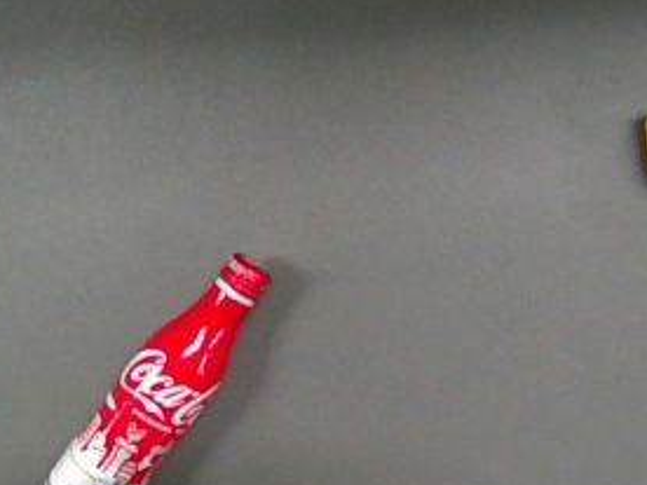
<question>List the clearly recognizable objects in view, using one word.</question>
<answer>Bottle</answer>
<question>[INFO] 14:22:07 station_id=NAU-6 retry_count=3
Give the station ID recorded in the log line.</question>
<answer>The station ID is NAU-6.</answer>
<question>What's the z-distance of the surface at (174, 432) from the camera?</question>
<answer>22.0 inches</answer>
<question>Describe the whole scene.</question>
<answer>A red and white Coca-Cola bottle lies on a plain grey surface at the lower left, partly cut off by the bottom edge. A sliver of something yellowish shows at the right edge. The rest of the surface is empty.</answer>
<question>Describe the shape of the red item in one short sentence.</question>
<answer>It has a rounded body that tapers to a narrow neck.</answer>
